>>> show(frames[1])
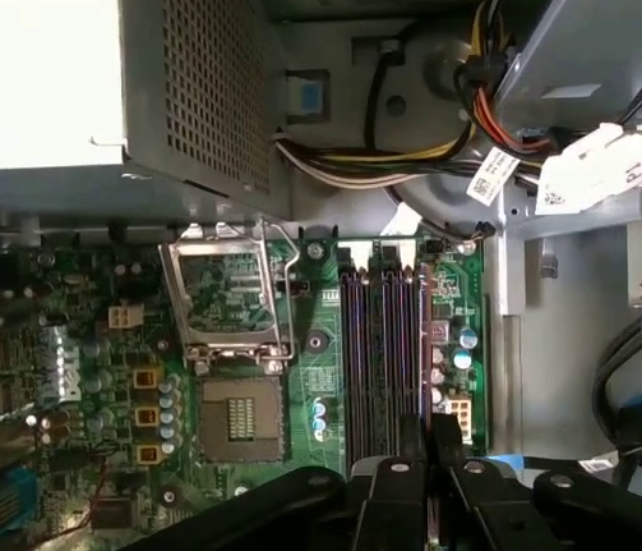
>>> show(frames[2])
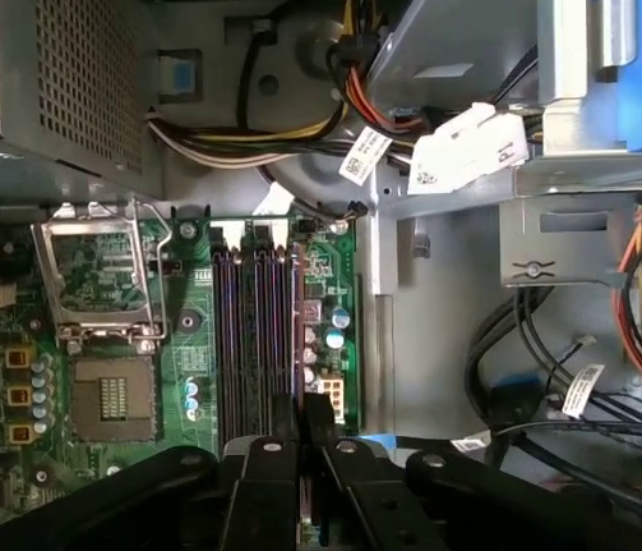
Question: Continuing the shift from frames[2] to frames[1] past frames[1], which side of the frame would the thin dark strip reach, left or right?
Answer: right

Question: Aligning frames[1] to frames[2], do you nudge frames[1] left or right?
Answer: left

